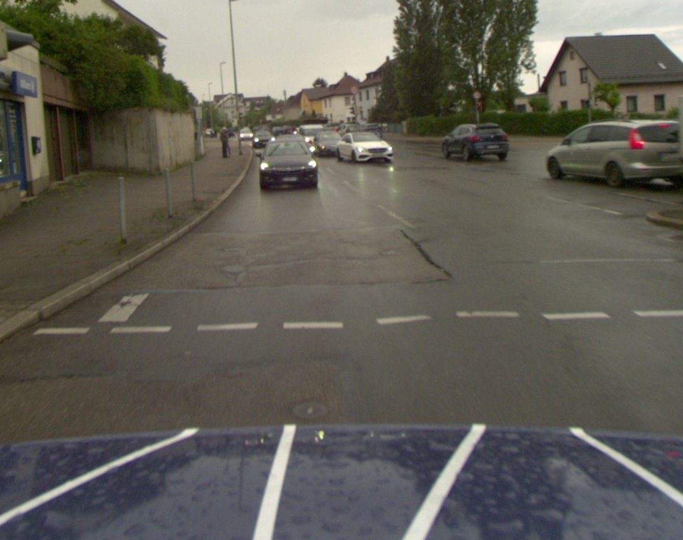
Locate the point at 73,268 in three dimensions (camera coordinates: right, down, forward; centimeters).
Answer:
(-344, -3, 702)

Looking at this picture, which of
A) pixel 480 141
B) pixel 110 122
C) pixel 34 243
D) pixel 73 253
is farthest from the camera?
pixel 480 141

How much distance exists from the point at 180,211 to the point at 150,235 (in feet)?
10.5

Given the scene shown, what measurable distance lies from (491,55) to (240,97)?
813 inches

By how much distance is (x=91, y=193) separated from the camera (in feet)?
46.0

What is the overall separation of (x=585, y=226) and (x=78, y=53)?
1635 cm

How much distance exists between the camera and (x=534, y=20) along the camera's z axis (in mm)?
41566

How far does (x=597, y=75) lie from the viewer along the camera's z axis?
49.1 m

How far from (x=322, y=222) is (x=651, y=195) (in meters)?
7.23

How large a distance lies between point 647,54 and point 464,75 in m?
19.4

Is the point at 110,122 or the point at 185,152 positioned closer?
the point at 110,122

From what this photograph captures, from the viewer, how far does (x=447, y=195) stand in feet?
45.2

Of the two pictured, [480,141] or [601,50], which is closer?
[480,141]

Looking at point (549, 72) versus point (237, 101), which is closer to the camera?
point (237, 101)

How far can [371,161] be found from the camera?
25635mm

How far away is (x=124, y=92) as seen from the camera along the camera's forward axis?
67.7ft

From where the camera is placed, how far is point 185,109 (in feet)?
95.8

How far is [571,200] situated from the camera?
40.6 ft

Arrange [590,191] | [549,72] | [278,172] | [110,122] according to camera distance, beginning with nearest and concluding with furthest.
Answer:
[590,191] < [278,172] < [110,122] < [549,72]

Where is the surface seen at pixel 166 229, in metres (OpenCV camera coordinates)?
(-3.12, -0.72, 9.69)

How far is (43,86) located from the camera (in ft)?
44.4

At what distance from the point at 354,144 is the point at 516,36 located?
22.5 metres

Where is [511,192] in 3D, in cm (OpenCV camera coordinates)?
(412, -197, 1405)
